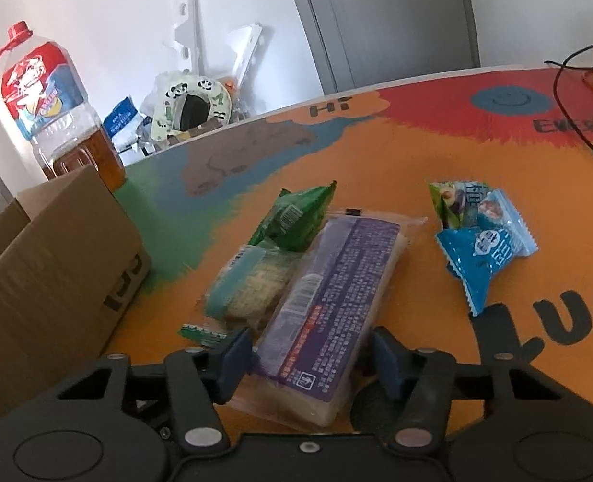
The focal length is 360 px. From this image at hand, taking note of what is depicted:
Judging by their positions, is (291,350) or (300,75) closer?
(291,350)

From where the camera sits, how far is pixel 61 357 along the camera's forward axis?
17.3 cm

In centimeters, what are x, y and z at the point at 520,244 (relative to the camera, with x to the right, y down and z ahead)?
(11.3, 0.2, 15.6)

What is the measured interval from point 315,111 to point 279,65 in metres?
1.45

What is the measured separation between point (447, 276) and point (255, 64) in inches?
70.15

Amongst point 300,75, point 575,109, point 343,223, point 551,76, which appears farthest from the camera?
point 300,75

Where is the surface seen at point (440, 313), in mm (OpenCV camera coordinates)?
(70, 35, 163)

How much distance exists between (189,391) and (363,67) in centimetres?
187.3

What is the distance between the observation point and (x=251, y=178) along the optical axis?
33.3 cm

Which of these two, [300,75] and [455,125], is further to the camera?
[300,75]

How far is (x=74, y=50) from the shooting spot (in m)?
1.56

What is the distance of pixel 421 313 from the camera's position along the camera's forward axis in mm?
167

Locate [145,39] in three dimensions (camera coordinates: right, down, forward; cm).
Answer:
(-81.2, -107.3, 156.3)

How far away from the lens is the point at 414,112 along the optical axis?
34.1 cm

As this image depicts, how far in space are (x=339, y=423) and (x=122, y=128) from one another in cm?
207.5

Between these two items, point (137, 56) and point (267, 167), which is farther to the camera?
point (137, 56)

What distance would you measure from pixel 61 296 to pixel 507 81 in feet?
1.60

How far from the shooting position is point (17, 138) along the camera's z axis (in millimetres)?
1937

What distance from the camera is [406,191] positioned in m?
0.24

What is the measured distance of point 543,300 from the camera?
14.5 cm

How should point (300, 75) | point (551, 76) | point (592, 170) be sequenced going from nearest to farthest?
1. point (592, 170)
2. point (551, 76)
3. point (300, 75)

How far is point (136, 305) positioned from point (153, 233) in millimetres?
92

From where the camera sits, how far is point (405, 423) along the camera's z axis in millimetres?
59
